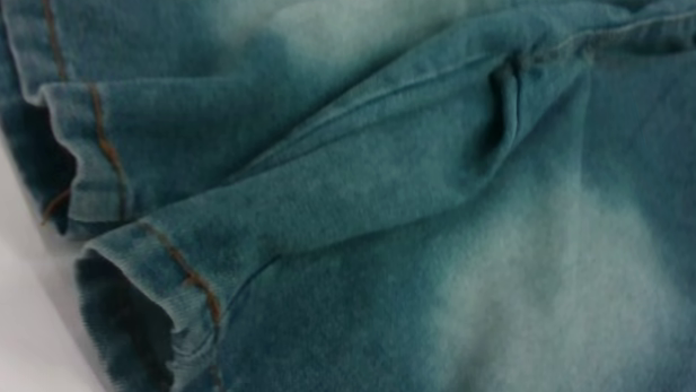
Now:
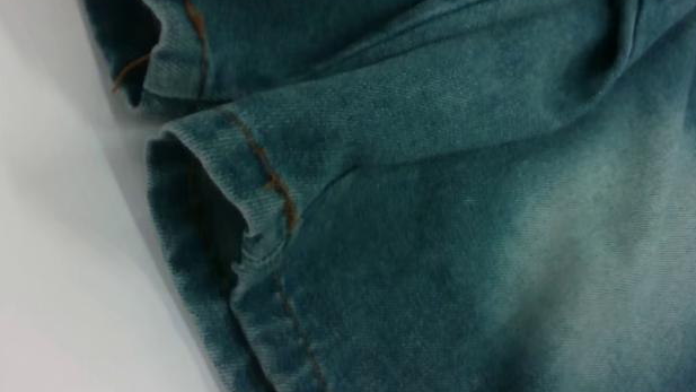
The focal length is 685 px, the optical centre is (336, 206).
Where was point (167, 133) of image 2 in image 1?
[89, 251]
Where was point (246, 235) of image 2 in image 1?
[173, 331]
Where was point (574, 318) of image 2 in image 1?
[510, 373]
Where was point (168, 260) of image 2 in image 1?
[106, 370]
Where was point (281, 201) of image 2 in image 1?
[202, 296]
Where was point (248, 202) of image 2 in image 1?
[170, 300]
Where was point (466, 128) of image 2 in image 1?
[373, 211]
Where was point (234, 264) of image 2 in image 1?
[168, 363]
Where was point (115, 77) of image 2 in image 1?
[43, 212]
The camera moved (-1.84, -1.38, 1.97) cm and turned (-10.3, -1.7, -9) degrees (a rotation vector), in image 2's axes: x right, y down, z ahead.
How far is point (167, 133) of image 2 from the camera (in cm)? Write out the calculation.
Match in image 1: (89, 251)
Lens distortion: small
Without the rotation = (89, 251) rotated by (10.3, 1.7, 9) degrees = (115, 90)
Disparity in x = 115 − 167 = -52 px
Pixels from centre = 115 − 336 = -221 px
Depth = (focal length × move right − pixels from centre × move ahead) ÷ disparity = (685 × (-1.84) − (-221) × 1.97) ÷ (-52) = (-1260.4 − (-435.37)) ÷ (-52) = -825.03 ÷ (-52) = 15.9 cm
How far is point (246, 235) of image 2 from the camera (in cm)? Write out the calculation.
Match in image 1: (173, 331)
Lens distortion: small
Without the rotation = (173, 331) rotated by (10.3, 1.7, 9) degrees = (189, 182)
Disparity in x = 189 − 246 = -57 px
Pixels from centre = 189 − 336 = -147 px
Depth = (focal length × move right − pixels from centre × move ahead) ÷ disparity = (685 × (-1.84) − (-147) × 1.97) ÷ (-57) = (-1260.4 − (-289.59)) ÷ (-57) = -970.81 ÷ (-57) = 17.0 cm
